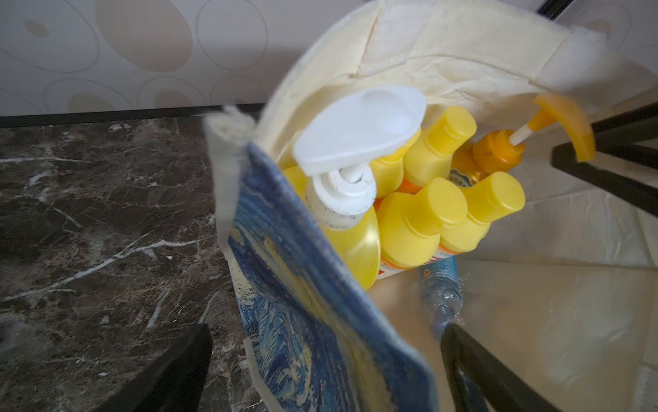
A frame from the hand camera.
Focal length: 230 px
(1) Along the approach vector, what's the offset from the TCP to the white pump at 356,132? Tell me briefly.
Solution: The approach-axis offset between the TCP and the white pump at 356,132 is 0.012 m.
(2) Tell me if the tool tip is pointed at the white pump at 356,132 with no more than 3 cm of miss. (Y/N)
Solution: N
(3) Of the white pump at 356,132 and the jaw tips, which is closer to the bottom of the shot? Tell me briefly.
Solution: The jaw tips are closer to the bottom edge than the white pump at 356,132.
